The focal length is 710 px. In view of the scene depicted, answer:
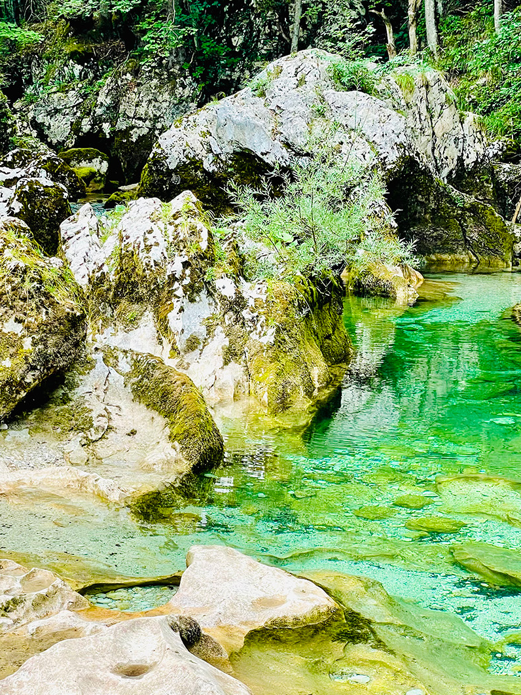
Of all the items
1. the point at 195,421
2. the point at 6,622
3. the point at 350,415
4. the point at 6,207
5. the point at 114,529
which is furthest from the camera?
the point at 6,207

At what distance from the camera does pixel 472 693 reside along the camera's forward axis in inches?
150

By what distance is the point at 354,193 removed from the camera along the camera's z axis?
1343 centimetres

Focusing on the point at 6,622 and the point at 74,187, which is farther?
the point at 74,187

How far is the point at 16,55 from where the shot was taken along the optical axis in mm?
31081

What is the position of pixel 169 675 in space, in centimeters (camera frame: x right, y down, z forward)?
(-37, 134, 285)

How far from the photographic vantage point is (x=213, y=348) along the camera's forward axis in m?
9.32

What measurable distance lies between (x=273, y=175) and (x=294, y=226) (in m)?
7.39

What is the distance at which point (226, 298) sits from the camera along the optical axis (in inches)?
380

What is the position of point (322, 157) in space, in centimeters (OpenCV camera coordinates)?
(113, -347, 1301)

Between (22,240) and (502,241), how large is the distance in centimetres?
1617

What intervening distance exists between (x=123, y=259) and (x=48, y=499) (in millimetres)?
4713

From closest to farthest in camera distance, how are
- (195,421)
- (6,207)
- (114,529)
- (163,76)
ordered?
(114,529)
(195,421)
(6,207)
(163,76)

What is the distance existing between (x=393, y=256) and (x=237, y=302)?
22.3 feet

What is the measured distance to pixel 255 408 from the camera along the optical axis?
8.92 m

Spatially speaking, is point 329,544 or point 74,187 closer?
point 329,544

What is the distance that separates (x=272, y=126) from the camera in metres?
18.4

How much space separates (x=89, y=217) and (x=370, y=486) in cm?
648

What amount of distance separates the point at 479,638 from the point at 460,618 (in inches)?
10.1

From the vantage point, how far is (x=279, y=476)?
7.19 m

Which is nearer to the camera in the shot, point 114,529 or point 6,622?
point 6,622

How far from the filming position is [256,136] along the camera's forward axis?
18420mm

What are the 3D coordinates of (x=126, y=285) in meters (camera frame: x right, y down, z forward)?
(-1.87, -0.87, 9.86)
